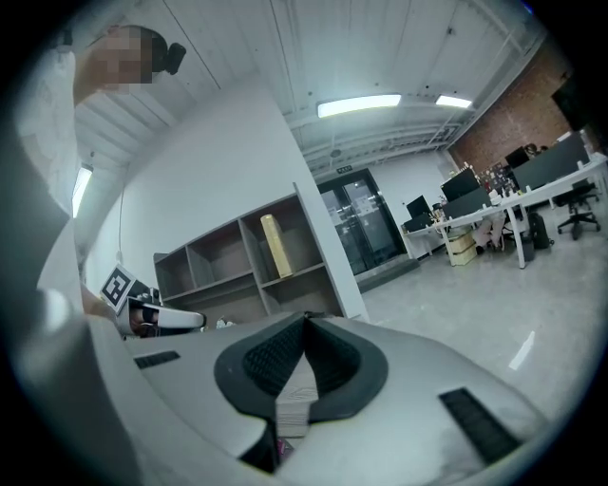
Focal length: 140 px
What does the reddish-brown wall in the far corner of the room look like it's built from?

Brick

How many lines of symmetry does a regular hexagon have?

A regular hexagon has six lines of symmetry.

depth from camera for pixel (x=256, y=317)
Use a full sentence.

From the viewpoint of this photo, pixel (x=256, y=317) is 61.8 centimeters away.

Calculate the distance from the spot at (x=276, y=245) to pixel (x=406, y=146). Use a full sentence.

As the crow flies, the spot at (x=276, y=245) to pixel (x=406, y=146) is 454.8 centimeters.

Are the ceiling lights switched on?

Yes, they are on.

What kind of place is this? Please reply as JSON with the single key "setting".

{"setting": "office"}

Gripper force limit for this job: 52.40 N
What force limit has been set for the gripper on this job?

52.40 N

